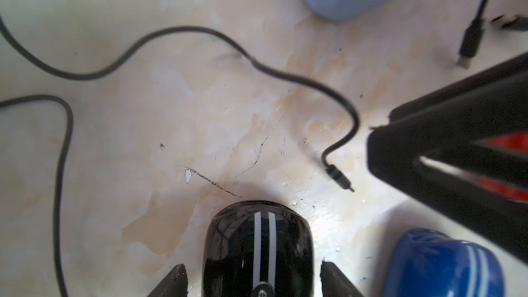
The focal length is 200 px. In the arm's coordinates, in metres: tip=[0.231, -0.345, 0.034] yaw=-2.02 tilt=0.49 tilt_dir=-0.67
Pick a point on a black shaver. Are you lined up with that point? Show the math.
Black shaver: at (257, 281)
Going straight down, the gripper lands at: (251, 278)
Gap right in the picture ≈ 0.001 m
Gap up in the picture ≈ 0.004 m
Picture right, in the arm's axes = (cos(yaw), sin(yaw)) = (cos(-2.02), sin(-2.02)) = (-0.434, -0.901)
Picture up, in the arm's axes = (-sin(yaw), cos(yaw)) = (0.901, -0.434)
Move = gap right * picture right + gap up * picture up = 0.001 * (-0.434, -0.901) + 0.004 * (0.901, -0.434) = (0.003, -0.003) m
Goal = tip + move = (0.231, -0.345) + (0.003, -0.003) = (0.234, -0.348) m
Length of the move = sqrt(0.003^2 + (-0.003)^2) = 0.004 m
Lined up (within 0.02 m)? 0.004 < 0.02, so yes
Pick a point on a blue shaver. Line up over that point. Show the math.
Blue shaver: at (441, 289)
Going straight down, the gripper lands at: (251, 278)
Gap right in the picture ≈ 0.096 m
Gap up in the picture ≈ -0.008 m
Picture right, in the arm's axes = (cos(yaw), sin(yaw)) = (cos(-2.02), sin(-2.02)) = (-0.434, -0.901)
Picture up, in the arm's axes = (-sin(yaw), cos(yaw)) = (0.901, -0.434)
Move = gap right * picture right + gap up * picture up = 0.096 * (-0.434, -0.901) + (-0.008) * (0.901, -0.434) = (-0.049, -0.083) m
Goal = tip + move = (0.231, -0.345) + (-0.049, -0.083) = (0.182, -0.428) m
Length of the move = sqrt((-0.049)^2 + (-0.083)^2) = 0.096 m
Lined up to begin with (within 0.02 m)? 0.096 >= 0.02, so no
